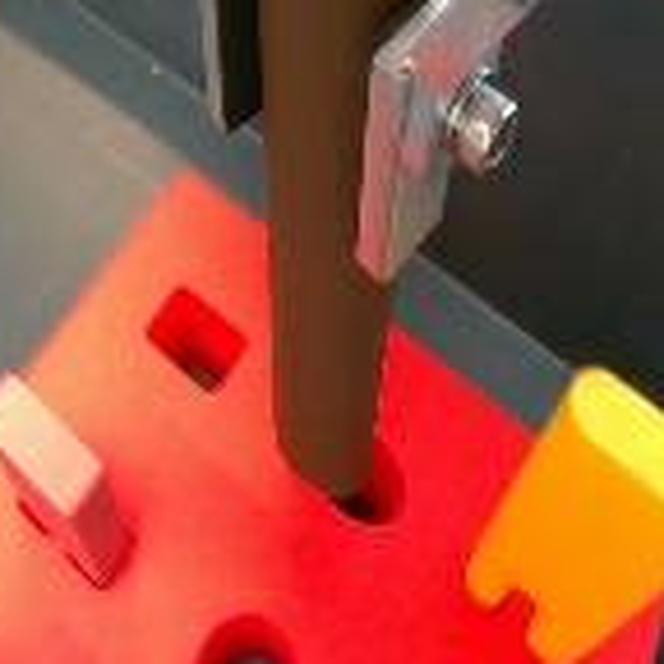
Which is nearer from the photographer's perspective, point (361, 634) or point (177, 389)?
point (361, 634)

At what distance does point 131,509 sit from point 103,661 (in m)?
0.039

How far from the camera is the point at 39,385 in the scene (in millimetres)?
270

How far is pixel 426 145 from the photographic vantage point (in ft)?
0.384

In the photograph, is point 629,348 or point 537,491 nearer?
point 537,491

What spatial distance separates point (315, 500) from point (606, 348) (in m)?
0.156

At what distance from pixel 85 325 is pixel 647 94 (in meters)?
0.225

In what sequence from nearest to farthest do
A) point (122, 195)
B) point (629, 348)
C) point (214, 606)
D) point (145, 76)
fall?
point (214, 606), point (629, 348), point (122, 195), point (145, 76)

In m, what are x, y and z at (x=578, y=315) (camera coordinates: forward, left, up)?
(0.336, -0.112, 0.006)

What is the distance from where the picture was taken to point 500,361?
348mm

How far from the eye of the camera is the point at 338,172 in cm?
14.3

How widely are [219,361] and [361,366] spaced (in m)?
0.137

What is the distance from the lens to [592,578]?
0.198m

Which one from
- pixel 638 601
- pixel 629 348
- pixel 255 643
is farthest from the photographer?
pixel 629 348

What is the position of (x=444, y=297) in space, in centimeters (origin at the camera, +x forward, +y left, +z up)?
(36.0, -5.5, 1.3)

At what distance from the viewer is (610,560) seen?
0.189 m

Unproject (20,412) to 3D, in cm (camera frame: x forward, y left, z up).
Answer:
(21.0, 9.3, -1.8)

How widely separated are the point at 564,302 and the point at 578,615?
0.481ft

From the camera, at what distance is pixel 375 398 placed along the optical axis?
21.0 cm

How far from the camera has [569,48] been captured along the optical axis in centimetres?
28.0

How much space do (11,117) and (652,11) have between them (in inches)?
12.48

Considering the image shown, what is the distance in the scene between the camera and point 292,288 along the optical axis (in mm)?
171

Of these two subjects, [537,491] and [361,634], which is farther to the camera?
[361,634]
